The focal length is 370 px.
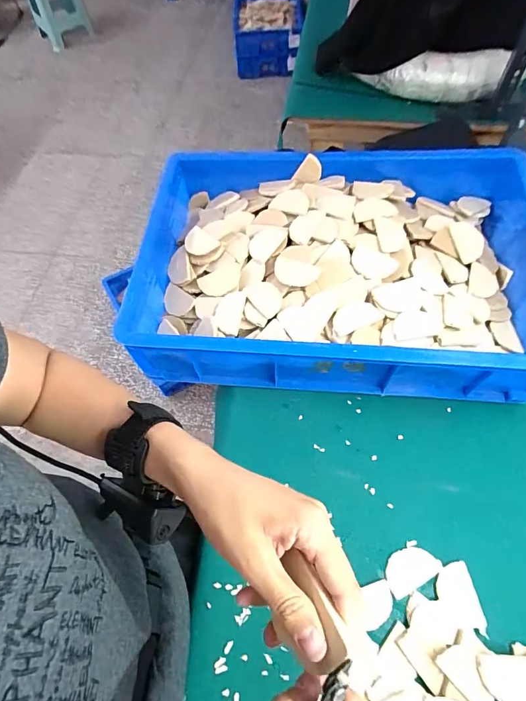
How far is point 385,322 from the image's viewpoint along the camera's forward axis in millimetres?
534

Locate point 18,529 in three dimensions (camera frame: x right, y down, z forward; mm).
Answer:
(-113, 84, 159)

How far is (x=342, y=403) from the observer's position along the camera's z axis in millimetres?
565

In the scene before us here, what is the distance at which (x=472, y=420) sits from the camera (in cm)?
54.6

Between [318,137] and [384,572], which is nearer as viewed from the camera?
[384,572]

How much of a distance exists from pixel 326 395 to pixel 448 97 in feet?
2.80

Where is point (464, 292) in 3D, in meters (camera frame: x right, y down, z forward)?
(0.308, -0.083, 0.598)

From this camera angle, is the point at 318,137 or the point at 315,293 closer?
the point at 315,293

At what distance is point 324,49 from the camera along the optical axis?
102.6 cm

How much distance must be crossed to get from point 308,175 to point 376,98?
505 mm

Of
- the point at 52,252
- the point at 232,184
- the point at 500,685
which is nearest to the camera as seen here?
the point at 500,685

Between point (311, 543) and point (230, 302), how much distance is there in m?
0.44

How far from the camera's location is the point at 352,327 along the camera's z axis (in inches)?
20.87

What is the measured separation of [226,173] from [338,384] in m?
0.46

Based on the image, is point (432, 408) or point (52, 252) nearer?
point (432, 408)

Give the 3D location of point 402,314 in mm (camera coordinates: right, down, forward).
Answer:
(194, -44, 536)

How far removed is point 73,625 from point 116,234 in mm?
1986

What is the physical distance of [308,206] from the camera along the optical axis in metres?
0.64

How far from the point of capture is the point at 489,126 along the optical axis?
0.97 metres

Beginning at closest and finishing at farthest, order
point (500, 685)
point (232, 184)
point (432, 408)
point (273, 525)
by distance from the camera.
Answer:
point (273, 525) → point (500, 685) → point (432, 408) → point (232, 184)

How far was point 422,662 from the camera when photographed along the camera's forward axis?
14.53 inches

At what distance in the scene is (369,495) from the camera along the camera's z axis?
1.607 ft

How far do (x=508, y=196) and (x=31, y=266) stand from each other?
6.375 ft
